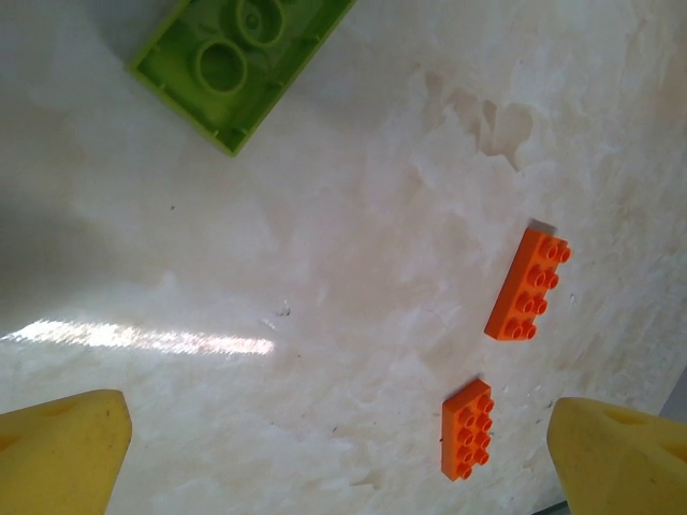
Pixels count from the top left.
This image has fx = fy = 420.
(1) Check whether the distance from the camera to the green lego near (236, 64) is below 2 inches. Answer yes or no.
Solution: No.
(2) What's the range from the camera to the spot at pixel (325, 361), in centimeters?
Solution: Around 17.7 centimeters.
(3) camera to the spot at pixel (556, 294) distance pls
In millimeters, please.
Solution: Around 276 millimeters.
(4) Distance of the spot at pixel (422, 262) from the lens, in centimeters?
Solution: Around 18.9 centimeters.
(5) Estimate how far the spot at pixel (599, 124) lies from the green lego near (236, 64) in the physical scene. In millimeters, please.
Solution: Around 215 millimeters.
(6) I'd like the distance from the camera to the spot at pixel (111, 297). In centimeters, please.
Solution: Around 12.0 centimeters.
